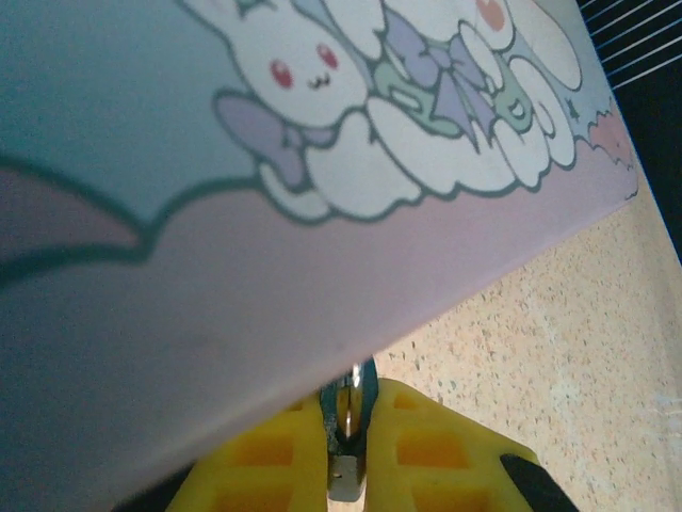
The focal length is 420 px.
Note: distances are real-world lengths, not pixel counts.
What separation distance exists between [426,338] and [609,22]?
0.569m

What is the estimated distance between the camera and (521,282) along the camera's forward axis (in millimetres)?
210

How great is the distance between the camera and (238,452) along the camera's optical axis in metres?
0.064

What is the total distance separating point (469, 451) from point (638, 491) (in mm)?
252

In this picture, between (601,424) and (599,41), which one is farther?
(599,41)

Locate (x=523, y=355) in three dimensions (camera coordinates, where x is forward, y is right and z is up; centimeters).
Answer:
(19.2, 8.5, -4.7)

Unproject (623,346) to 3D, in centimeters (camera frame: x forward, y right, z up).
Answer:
(28.3, 19.5, -6.2)

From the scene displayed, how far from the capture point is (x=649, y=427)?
27.3cm

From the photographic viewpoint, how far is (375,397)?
82mm

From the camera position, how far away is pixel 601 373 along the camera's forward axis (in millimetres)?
246

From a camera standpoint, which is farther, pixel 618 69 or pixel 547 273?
pixel 618 69

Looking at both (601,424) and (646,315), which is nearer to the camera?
(601,424)

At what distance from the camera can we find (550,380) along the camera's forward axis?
7.96 inches

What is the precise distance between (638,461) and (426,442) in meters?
0.259

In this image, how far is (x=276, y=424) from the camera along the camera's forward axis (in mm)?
72

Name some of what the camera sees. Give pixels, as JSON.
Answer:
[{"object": "padlock", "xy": [348, 419]}]

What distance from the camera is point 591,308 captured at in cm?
26.2

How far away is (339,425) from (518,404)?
0.134 metres
